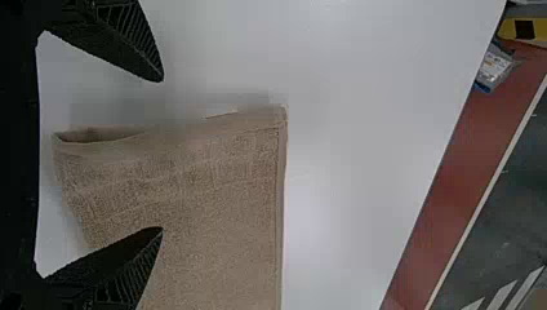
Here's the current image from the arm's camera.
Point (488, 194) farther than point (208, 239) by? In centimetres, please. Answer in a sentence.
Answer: The range offset of point (488, 194) beyond point (208, 239) is 222.2 cm.
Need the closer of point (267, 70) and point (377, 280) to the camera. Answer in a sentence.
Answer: Depth-wise, of point (267, 70) and point (377, 280), the nearer is point (267, 70).
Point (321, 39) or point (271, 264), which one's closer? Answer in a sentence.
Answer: In the comparison between point (271, 264) and point (321, 39), the closer to the camera is point (321, 39).
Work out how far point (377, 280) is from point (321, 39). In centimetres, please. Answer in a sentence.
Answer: The distance of point (377, 280) from point (321, 39) is about 40.3 cm.
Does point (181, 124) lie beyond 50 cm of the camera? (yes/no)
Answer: no
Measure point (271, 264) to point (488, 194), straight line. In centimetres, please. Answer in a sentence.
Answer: A string stretched from point (271, 264) to point (488, 194) would measure 291.8 cm.
